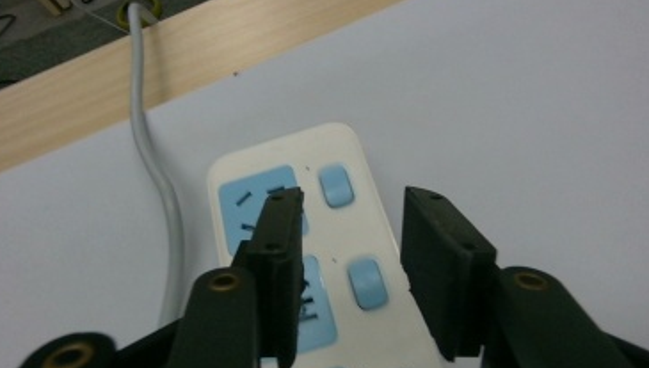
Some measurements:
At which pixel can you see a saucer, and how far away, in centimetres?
I don't see the saucer anywhere in the frame.
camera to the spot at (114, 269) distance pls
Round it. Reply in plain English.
From the lens, the spot at (114, 269) is about 19 centimeters away.
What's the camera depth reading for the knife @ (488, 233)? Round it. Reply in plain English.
There isn't a knife in this view.
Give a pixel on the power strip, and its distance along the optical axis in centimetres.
(381, 239), 15 centimeters
